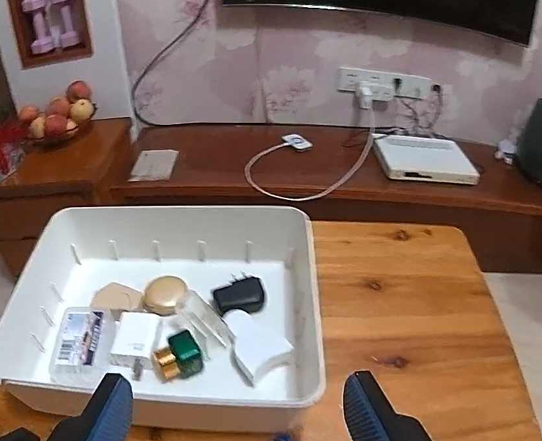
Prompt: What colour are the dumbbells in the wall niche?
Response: The dumbbells are pink or light purple.

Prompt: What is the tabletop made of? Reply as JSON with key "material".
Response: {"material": "wood"}

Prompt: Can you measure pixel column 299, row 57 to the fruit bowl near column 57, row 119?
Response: approx. 79.4cm

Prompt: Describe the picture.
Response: A white bin holding assorted small items sits on a wooden table, in front of a low cabinet with a white device and cable, a bowl of fruit to the left, and a TV on a floral-papered wall.

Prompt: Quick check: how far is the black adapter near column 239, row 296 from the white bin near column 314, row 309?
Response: approx. 11.3cm

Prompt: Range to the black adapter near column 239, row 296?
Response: approx. 43.8cm

